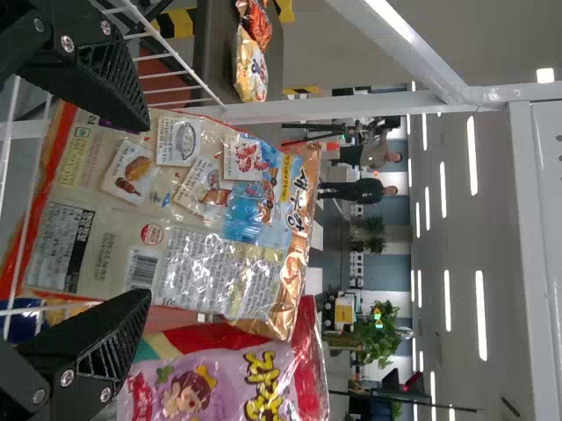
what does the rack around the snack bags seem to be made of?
white metal wire
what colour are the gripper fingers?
black
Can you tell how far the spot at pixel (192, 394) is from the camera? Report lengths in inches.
9.3 inches
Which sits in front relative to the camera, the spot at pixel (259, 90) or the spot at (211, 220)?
The spot at (211, 220)
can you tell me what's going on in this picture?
a sideways view from a robot gripper shows its black fingers around a packaged snack bag on a white wire rack, with more snack bags nearby and people standing in a big room behind.
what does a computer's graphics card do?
it handles the work of drawing images and video for the screen.
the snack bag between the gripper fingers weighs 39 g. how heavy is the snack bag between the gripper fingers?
39 g
